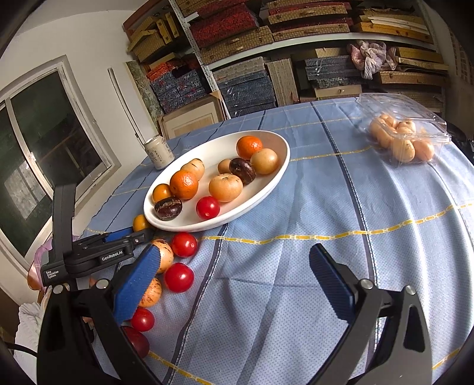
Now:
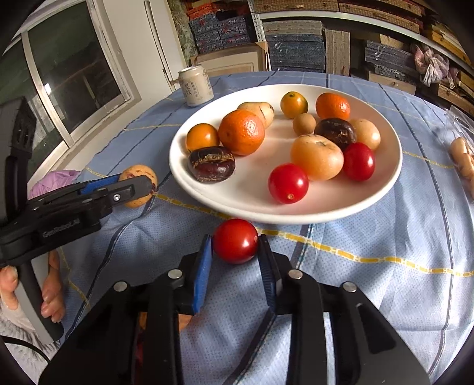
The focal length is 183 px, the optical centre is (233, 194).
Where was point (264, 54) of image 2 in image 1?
[220, 102]
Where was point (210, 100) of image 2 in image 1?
[171, 162]
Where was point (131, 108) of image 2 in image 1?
[113, 175]
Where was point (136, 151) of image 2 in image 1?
[123, 211]
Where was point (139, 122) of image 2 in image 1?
[122, 188]
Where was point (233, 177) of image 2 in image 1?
[182, 213]
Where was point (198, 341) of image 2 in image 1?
[166, 308]
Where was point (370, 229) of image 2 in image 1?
[269, 222]
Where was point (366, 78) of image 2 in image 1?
[314, 96]
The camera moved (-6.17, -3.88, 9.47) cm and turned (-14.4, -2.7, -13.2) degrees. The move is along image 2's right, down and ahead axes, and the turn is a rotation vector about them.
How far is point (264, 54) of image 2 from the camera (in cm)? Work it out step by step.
Same point in image 1: (220, 102)
Lens distortion: too large to triangulate
Estimated depth: about 92.5 cm
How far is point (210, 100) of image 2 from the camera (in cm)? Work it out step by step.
Same point in image 1: (171, 162)
Lens distortion: too large to triangulate
Estimated depth: about 36.8 cm
